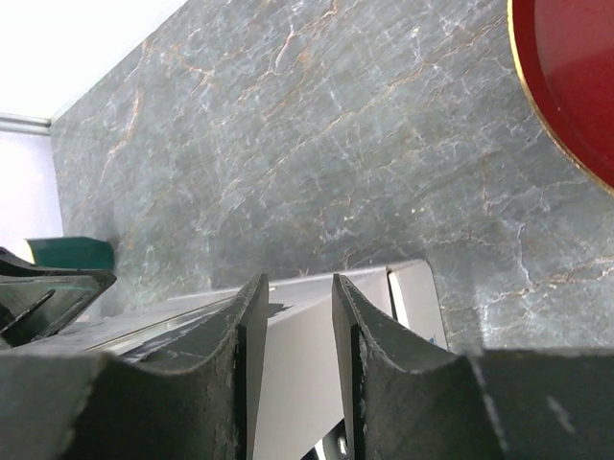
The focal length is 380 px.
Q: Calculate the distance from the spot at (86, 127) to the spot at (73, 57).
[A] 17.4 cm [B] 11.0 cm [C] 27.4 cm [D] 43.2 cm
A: B
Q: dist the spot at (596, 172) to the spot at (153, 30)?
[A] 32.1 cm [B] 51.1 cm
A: B
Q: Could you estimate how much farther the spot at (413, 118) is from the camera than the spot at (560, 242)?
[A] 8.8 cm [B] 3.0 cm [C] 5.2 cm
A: C
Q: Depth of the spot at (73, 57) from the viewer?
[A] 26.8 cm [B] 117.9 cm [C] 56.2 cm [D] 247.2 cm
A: C
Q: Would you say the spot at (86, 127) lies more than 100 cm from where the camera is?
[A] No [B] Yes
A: A
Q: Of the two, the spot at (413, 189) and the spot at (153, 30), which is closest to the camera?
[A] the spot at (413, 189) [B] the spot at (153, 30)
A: A
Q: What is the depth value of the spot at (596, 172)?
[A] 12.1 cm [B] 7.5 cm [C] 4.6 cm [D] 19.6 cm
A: D
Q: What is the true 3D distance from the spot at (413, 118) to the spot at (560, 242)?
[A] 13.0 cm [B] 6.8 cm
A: A
